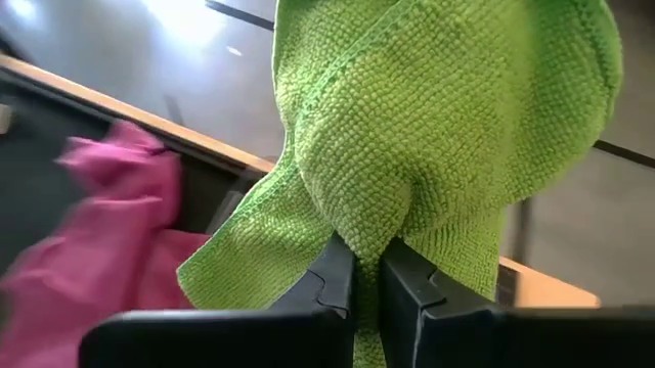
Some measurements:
**Question:** Camera-to-spot at pixel [106, 133] range? Answer in inches.
**Answer:** 17.8 inches

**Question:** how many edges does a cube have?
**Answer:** a cube has 12 edges.

**Question:** Which of the spot at pixel [24, 292] or the lime towel at pixel [360, 219] is the shorter distance from the camera?
**Answer:** the lime towel at pixel [360, 219]

**Question:** Could you tell me how far apart the lime towel at pixel [360, 219] and the spot at pixel [518, 153] really are? Answer in inches.
**Answer:** 2.3 inches

**Question:** Given the spot at pixel [375, 334] and the spot at pixel [60, 194], return the one farther from the camera.
**Answer:** the spot at pixel [60, 194]

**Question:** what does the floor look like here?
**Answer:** smooth, shiny grey with dark lines

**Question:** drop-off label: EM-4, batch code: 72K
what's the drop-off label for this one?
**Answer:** the drop-off label is EM-4.

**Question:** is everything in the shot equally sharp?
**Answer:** no, the cloth in the gripper is fairly sharp but the background is blurry.

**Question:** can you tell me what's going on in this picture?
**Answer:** a black gripper is pinching a bright green, textured cloth that looks like a towel. off to the left there's a crumpled pink cloth on a dark surface with a light wood-coloured edge.

